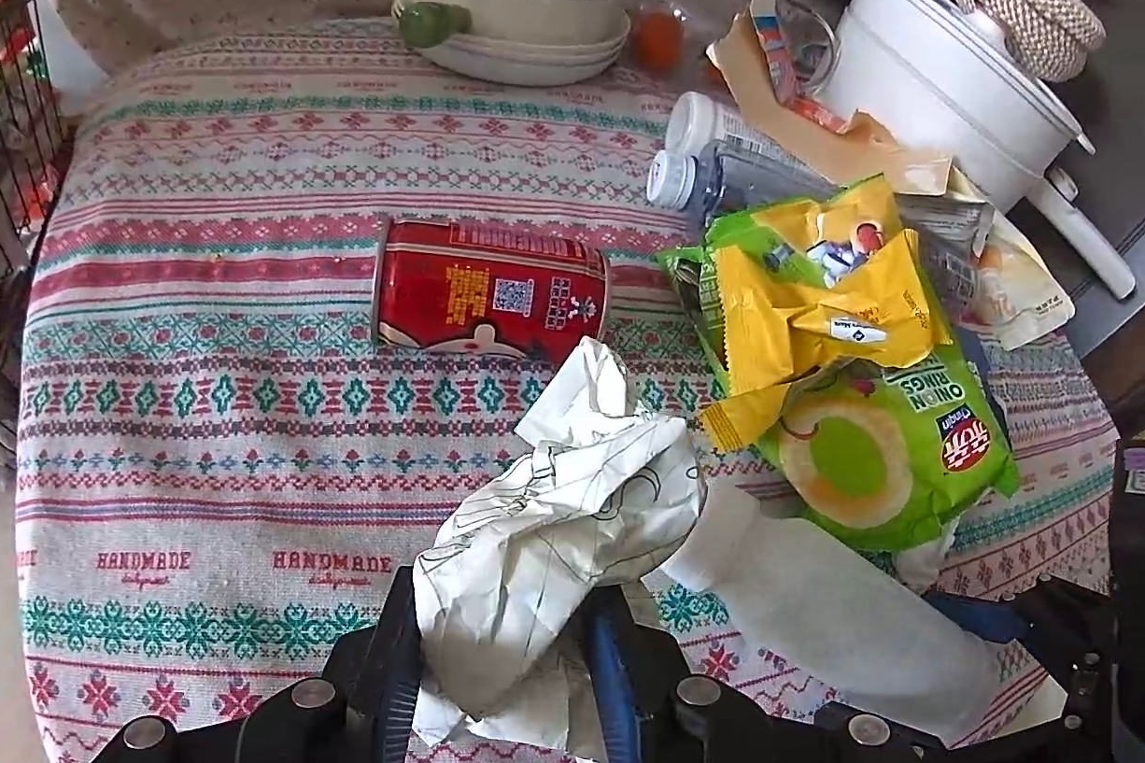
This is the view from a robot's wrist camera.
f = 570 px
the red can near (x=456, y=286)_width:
4.7 centimetres
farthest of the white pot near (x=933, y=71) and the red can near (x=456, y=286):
The white pot
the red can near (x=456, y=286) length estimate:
8.3 centimetres
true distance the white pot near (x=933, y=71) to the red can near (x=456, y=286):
38.3 centimetres
